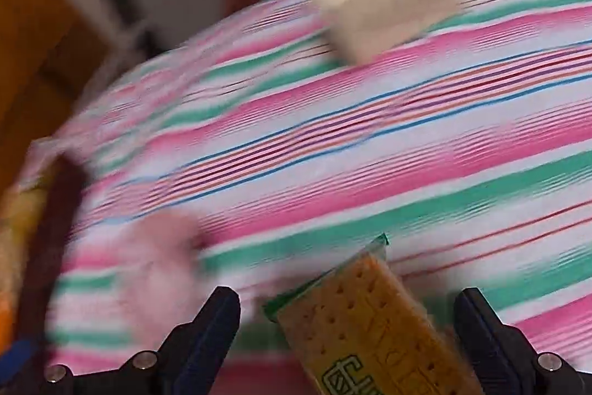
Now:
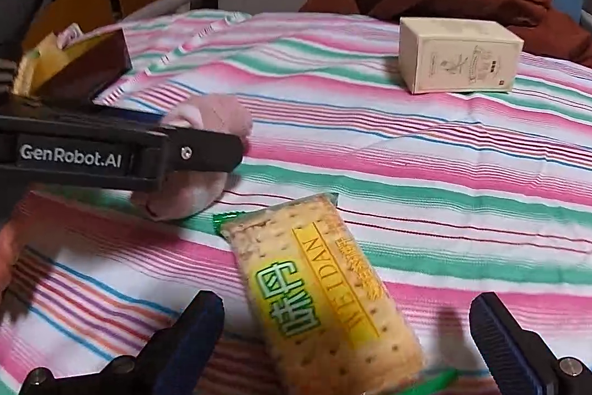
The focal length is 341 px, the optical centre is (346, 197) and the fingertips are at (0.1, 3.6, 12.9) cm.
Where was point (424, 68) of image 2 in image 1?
[357, 34]
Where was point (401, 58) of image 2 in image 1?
[329, 33]
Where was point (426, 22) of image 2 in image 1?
out of view
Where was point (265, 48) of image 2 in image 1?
[193, 94]
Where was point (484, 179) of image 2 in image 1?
[476, 157]
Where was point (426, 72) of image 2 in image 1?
[361, 37]
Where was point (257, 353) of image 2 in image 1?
out of view
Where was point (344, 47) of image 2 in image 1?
[269, 46]
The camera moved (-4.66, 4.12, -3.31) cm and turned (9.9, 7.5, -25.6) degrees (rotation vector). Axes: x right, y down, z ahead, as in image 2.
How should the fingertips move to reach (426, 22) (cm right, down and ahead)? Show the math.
In image 1: out of view, so can't triangulate
Depth by eye: about 24.6 cm
Right of the camera: about 6.5 cm
Down from the camera: about -14.3 cm
From the fingertips = (right, down, depth) - fingertips = (6.5, -14.3, 24.6) - (0.1, 3.6, 12.9) = (6.4, -17.9, 11.7) cm
Between the fingers? no
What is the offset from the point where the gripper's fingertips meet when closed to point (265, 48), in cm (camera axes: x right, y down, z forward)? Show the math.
In image 1: (193, 94)
Lens distortion: large, but it has little effect on this depth
With the camera's turn undone = (193, 94) rotated by (-9.9, -7.5, 25.6) degrees = (196, 85)
Parallax in x = 196 - 265 = -69 px
Pixels from centre = 196 - 346 = -150 px
Depth = (focal length * move right - pixels from centre * move ahead) / parallax = (341 * (-4.66) - (-150) * (-3.31)) / (-69) = (-1589.06 - 496.5) / (-69) = -2085.56 / (-69) = 30.2 cm
Right of the camera: about -7.9 cm
Down from the camera: about -14.6 cm
From the fingertips = (right, down, depth) - fingertips = (-7.9, -14.6, 30.2) - (0.1, 3.6, 12.9) = (-8.0, -18.2, 17.3) cm
Between the fingers? no
